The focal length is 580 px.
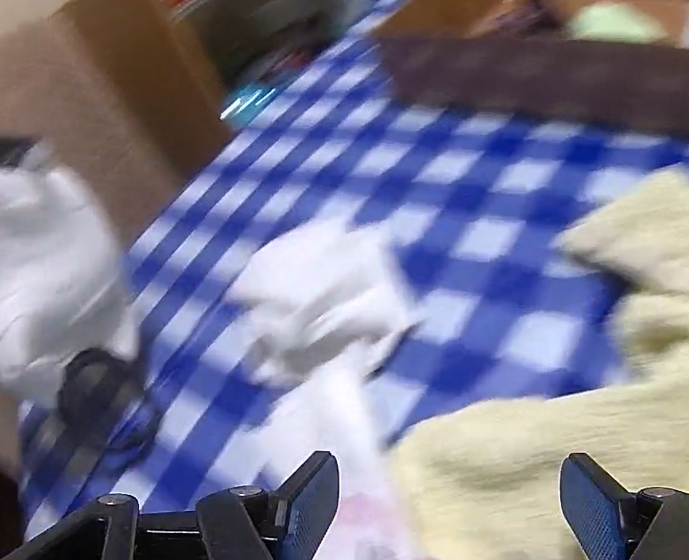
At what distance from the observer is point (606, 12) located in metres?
0.391

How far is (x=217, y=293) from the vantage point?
0.384 meters

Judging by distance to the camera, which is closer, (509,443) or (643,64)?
(509,443)

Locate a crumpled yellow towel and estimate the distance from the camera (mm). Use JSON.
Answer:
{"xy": [688, 345], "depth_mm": 190}

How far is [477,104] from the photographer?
400 millimetres

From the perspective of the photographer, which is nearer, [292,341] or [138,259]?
[292,341]

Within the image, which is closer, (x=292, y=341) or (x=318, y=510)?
(x=318, y=510)

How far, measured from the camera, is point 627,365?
23.1cm

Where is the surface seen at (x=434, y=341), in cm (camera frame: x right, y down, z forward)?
(4.3, 3.0, 28.4)

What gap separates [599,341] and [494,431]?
0.074m

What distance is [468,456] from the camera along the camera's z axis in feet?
0.692

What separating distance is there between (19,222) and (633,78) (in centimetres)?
34.2

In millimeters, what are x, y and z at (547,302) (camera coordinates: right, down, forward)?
(96, 10, 271)

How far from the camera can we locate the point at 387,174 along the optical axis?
39.4cm

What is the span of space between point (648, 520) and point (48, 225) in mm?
297

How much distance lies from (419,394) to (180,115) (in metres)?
0.887

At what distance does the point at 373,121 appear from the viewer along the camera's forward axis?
450mm

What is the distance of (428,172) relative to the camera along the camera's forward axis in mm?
378
